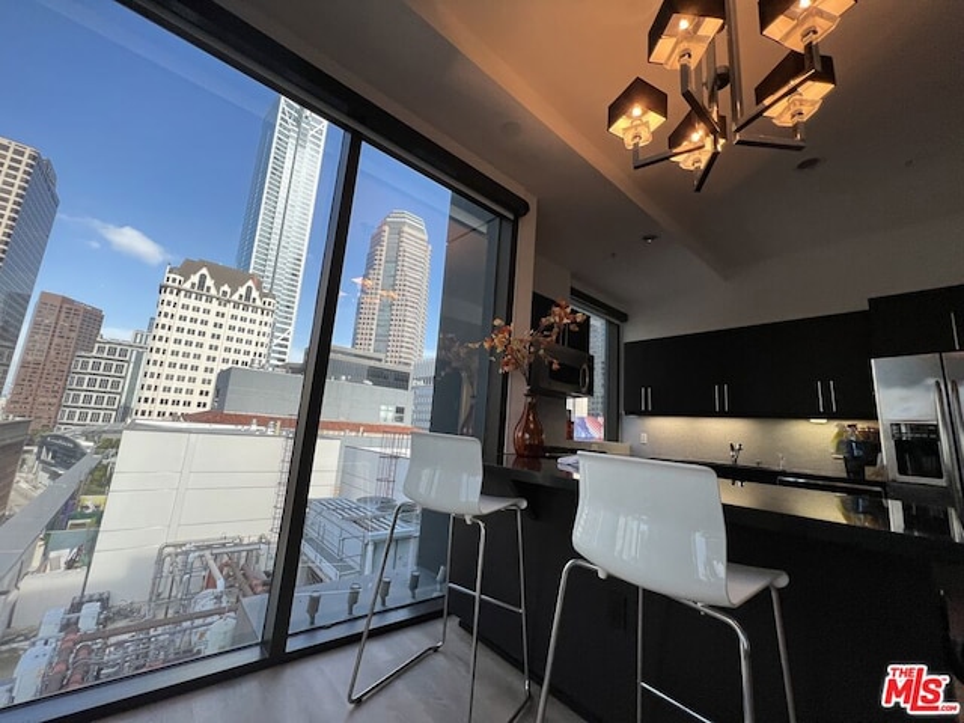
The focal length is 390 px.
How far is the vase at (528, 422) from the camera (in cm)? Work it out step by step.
Endpoints: (528, 394), (528, 457)
Physical size ≈ 36.6 cm
Size in the image = 457 - 394 = 63 px
Depth = focal length × physical size / size in the image = 390 × 36.6 / 63 = 226.6 cm
